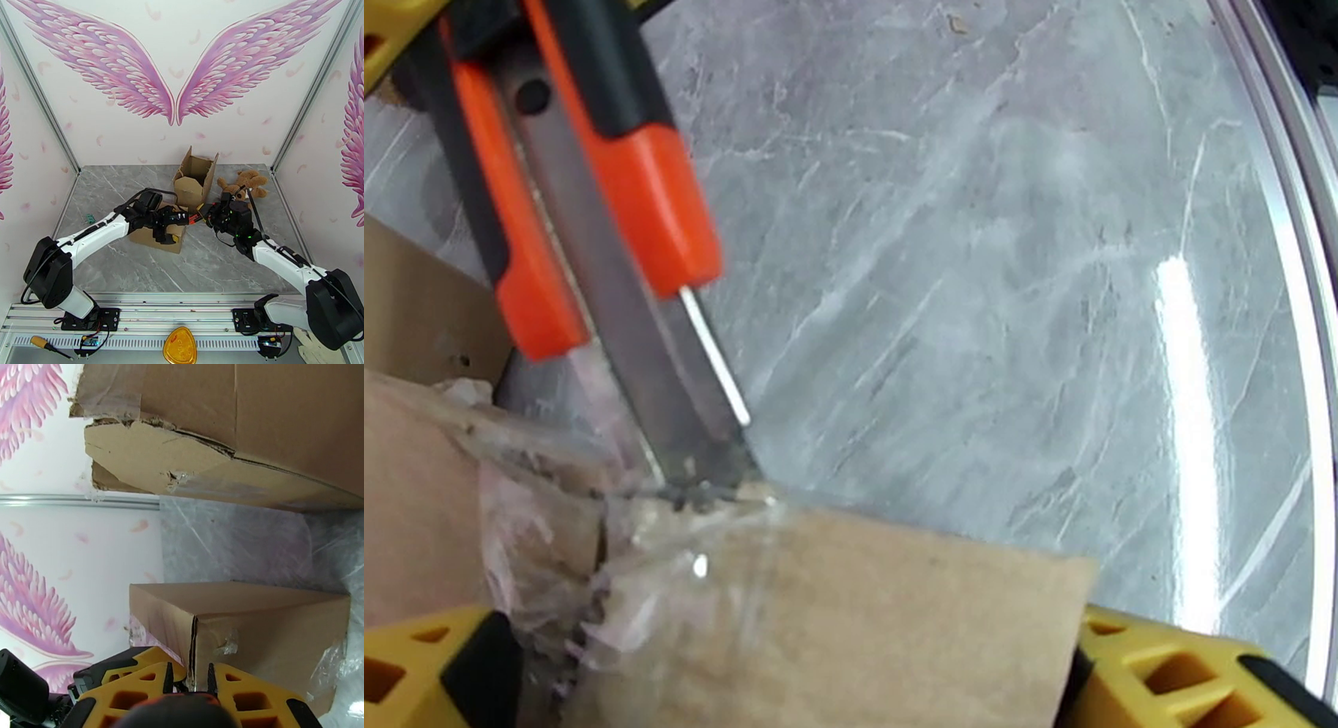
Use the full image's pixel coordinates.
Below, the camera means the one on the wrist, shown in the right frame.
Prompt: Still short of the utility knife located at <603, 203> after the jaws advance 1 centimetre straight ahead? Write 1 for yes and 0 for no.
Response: 1

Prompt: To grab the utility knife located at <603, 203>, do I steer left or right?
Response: Confirmed: left.

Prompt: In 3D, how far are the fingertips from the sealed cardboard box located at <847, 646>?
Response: The gap is 24 millimetres.

